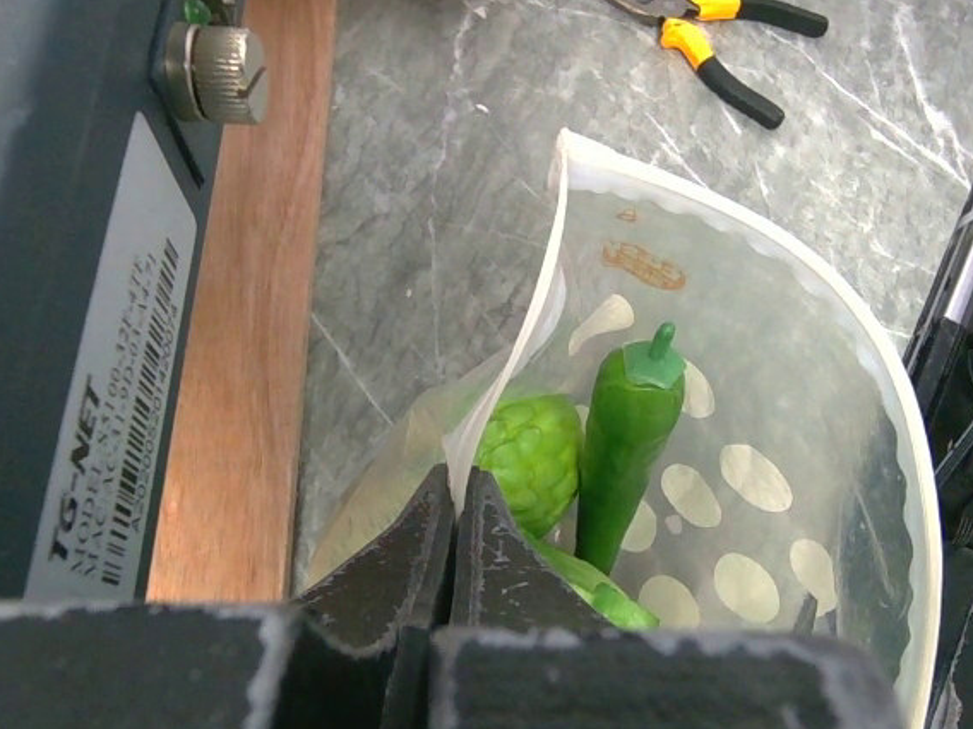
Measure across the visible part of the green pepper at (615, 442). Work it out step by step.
Actual span: about 2.8 cm
Edges: (585, 436), (660, 452)
Span in the image = sqrt((660 - 585)^2 + (452 - 436)^2) = 77 px
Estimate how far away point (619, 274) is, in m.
0.21
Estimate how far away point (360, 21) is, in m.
0.45
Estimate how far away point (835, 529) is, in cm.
21.4
